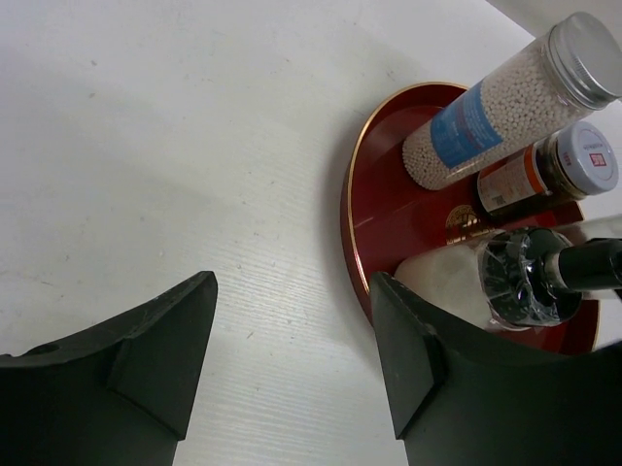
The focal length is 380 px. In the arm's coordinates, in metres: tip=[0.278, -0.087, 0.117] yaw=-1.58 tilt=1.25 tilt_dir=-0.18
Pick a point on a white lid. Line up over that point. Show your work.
White lid: at (586, 155)
Spot straight below the gripper: (221, 313)
Offset right in the image ≈ 0.249 m
Offset up in the image ≈ 0.121 m
Image right, in the arm's axes = (cos(yaw), sin(yaw)) = (cos(-1.58), sin(-1.58)) = (-0.009, -1.000)
Image up, in the arm's axes = (-sin(yaw), cos(yaw)) = (1.000, -0.009)
Move = offset right × image right + offset up × image up = 0.249 × (-0.009, -1.000) + 0.121 × (1.000, -0.009) = (0.119, -0.250) m
Goal = tip + move = (0.278, -0.087) + (0.119, -0.250) = (0.397, -0.337) m
Distance to move = √(0.119² + (-0.250)²) = 0.277 m
Lined up before the move (within 0.02 m)? 0.277 ≥ 0.02, so no
